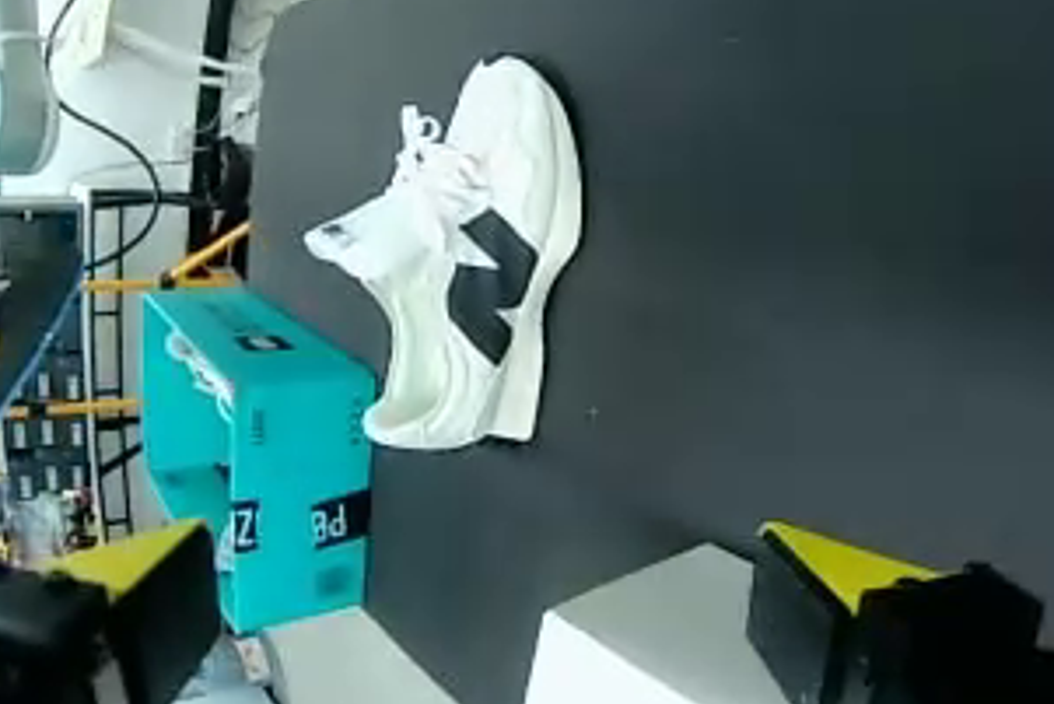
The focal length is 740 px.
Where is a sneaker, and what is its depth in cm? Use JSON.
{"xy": [463, 250], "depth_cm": 49.4}
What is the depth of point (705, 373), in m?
0.431
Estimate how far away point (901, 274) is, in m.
0.334
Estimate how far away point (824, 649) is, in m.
0.081
